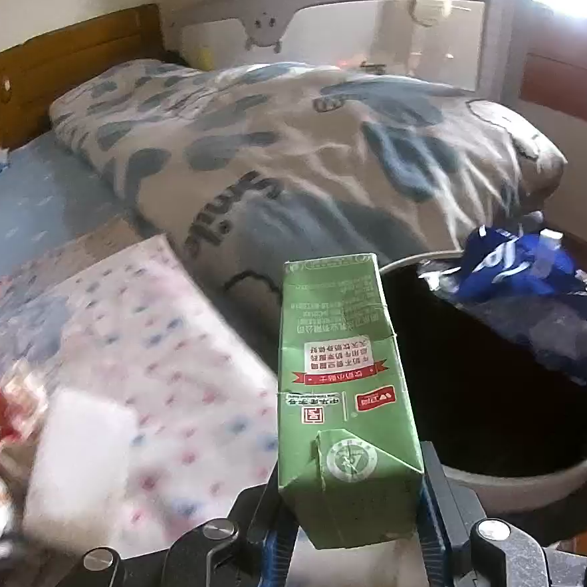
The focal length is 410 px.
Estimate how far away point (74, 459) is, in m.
0.16
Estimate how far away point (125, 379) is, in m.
0.24
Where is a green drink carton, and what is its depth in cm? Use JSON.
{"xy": [344, 406], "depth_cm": 9.9}
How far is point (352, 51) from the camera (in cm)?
88.3
